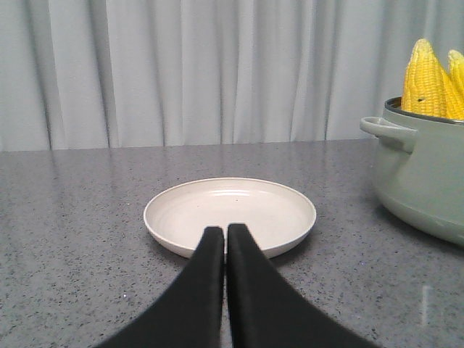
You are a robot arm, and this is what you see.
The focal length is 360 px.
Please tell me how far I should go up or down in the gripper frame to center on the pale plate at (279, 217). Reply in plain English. For the arm to point straight at the pale plate at (279, 217), its up/down shift in the gripper's own frame is 0.155 m down.
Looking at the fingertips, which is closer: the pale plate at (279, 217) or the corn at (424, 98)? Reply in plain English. Weighing the pale plate at (279, 217) against the corn at (424, 98), the one closer to the hand is the pale plate.
